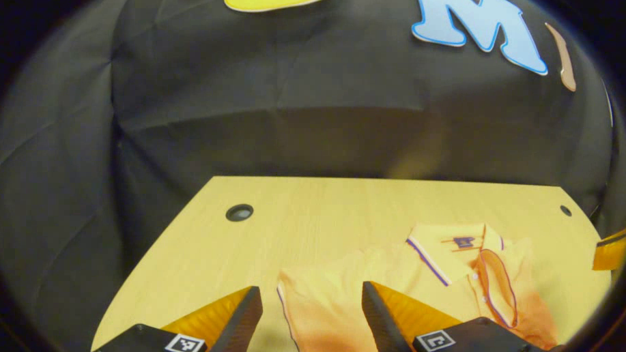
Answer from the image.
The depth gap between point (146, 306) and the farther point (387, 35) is seventeen centimetres.
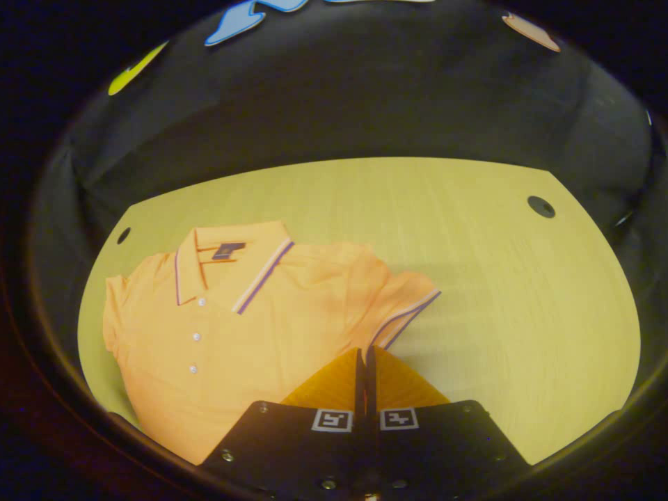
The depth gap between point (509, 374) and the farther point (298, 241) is thirteen centimetres.
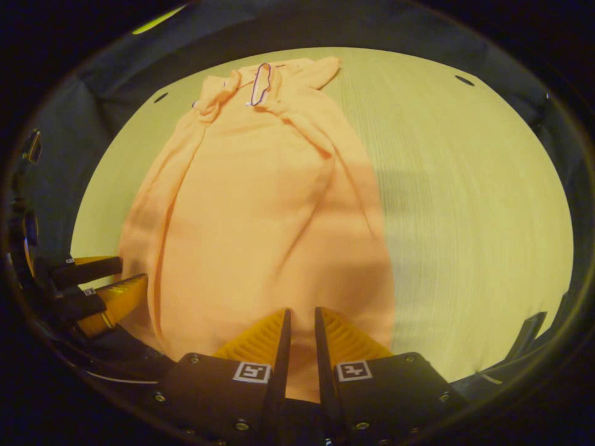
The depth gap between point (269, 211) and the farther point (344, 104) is three centimetres.
